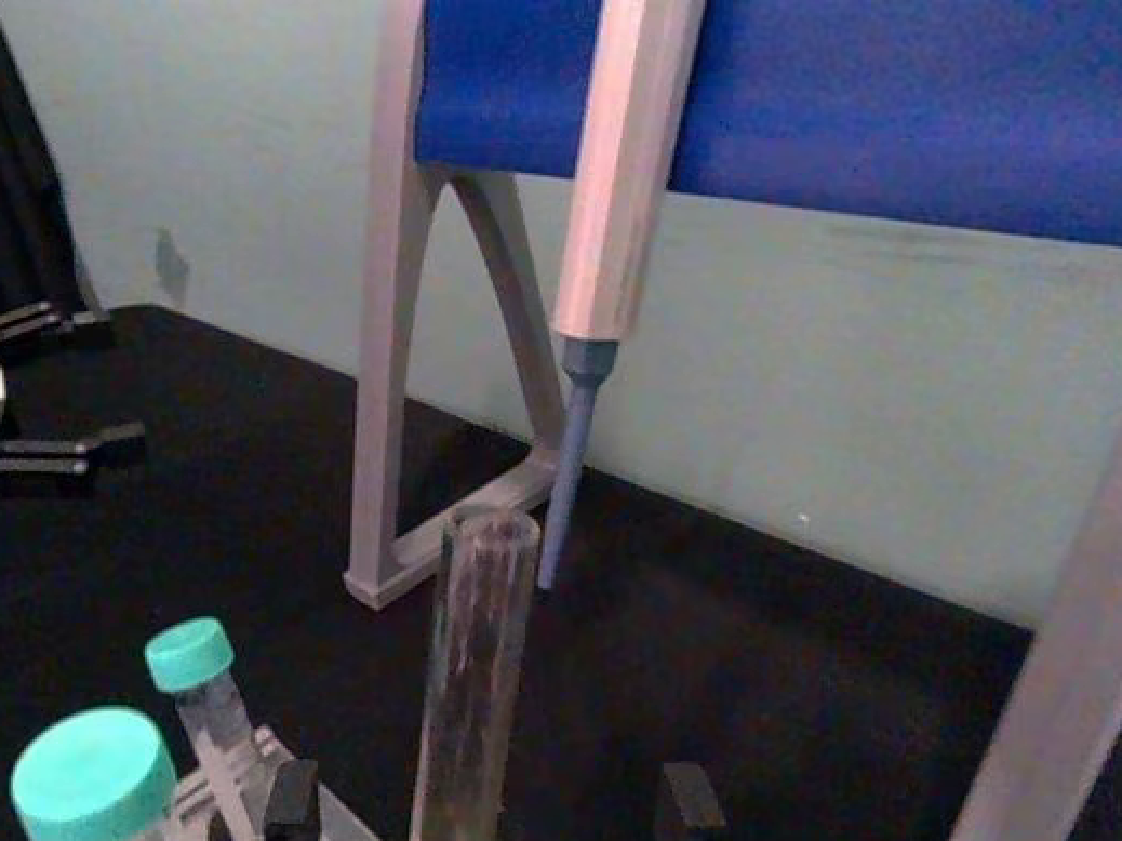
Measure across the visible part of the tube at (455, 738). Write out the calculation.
True size: about 1.7 cm
Edges: (422, 734), (506, 746)
Size in the image = sqrt((506 - 422)^2 + (746 - 734)^2) = 85 px
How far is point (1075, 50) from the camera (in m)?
0.19
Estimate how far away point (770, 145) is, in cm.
24.2
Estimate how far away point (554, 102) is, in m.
0.29
